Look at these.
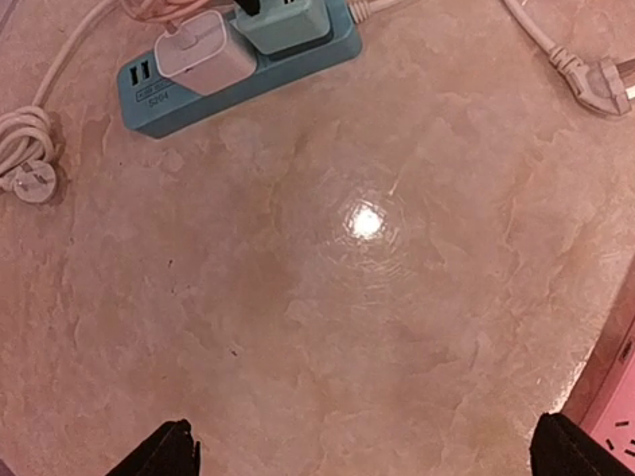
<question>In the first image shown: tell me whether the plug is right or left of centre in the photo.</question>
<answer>right</answer>
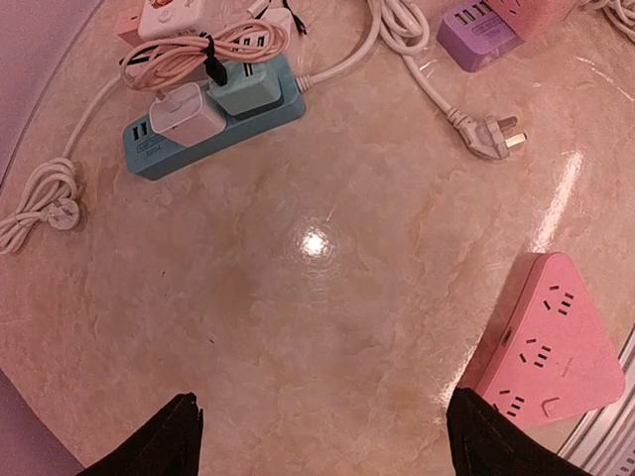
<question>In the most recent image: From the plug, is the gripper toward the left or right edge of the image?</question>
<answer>left</answer>
